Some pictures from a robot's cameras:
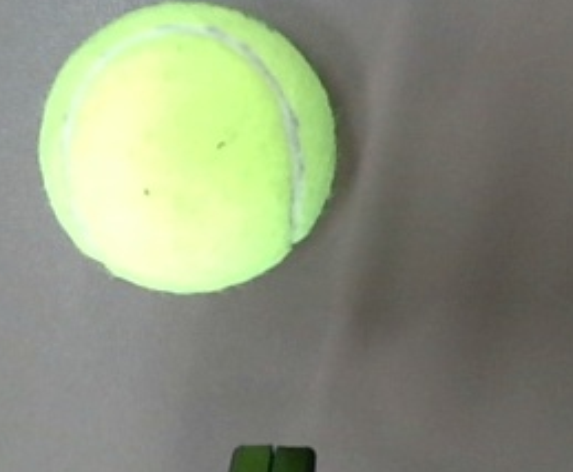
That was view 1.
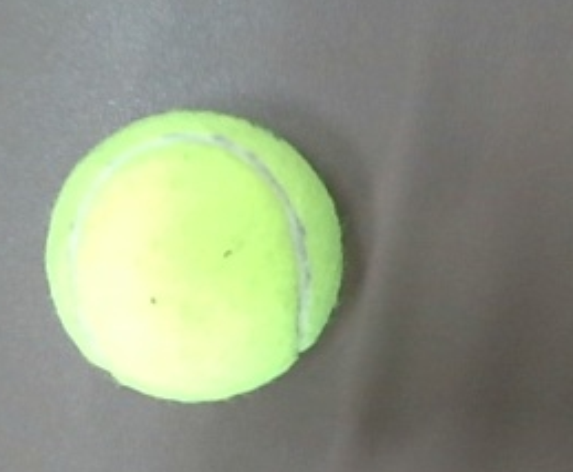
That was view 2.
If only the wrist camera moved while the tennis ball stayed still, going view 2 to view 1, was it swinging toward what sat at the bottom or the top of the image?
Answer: the bottom
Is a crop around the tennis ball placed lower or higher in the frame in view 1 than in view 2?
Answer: higher
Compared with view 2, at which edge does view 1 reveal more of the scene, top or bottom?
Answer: bottom
